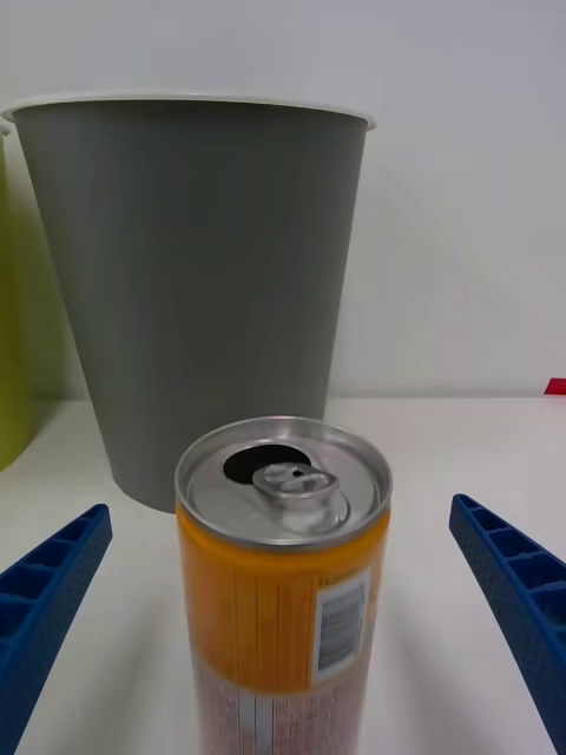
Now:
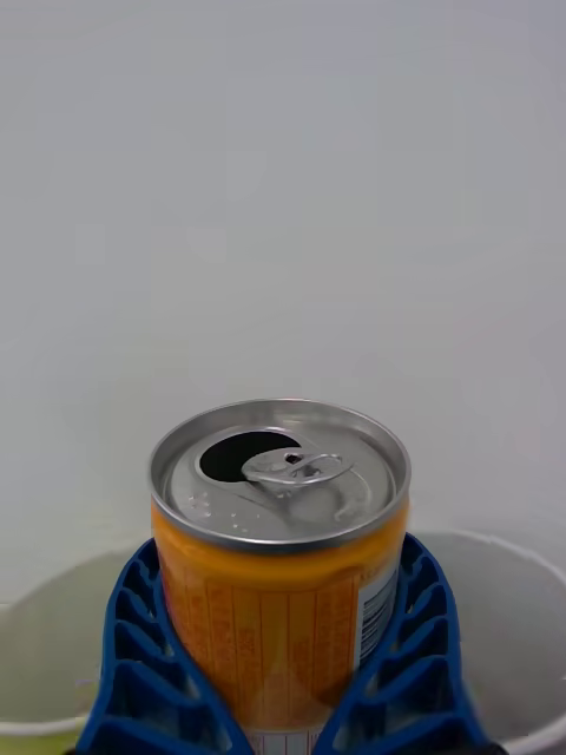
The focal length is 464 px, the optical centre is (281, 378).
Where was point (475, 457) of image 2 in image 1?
[296, 51]
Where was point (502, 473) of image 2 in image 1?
[321, 77]
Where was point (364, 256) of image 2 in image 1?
out of view
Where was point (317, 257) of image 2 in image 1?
out of view
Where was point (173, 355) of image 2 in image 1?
out of view
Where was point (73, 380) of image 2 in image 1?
out of view
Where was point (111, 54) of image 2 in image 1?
out of view
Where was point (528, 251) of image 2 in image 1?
out of view
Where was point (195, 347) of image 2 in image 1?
out of view
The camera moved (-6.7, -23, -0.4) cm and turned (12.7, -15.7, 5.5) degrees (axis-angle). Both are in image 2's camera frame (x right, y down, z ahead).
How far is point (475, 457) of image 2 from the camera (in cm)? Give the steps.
Match in image 1: (296, 51)
Lens distortion: small
Without the rotation = (296, 51) rotated by (-12.7, 15.7, -5.5) degrees = (393, 172)
Shift in y = 172 - 457 = -285 px
Pixels from centre = 172 - 378 = -206 px
Depth = (focal length · move down - pixels from centre · move ahead) / shift = (464 · (-23) - (-206) · (-0.4)) / (-285) = (-10672 - 82.4) / (-285) = -10754.4 / (-285) = 37.7 cm
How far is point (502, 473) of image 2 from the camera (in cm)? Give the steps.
Match in image 1: (321, 77)
Lens distortion: small
Without the rotation = (321, 77) rotated by (-12.7, 15.7, -5.5) degrees = (420, 188)
Shift in y = 188 - 473 = -285 px
Pixels from centre = 188 - 378 = -190 px
Depth = (focal length · move down - pixels from centre · move ahead) / shift = (464 · (-23) - (-190) · (-0.4)) / (-285) = (-10672 - 76) / (-285) = -10748 / (-285) = 37.7 cm
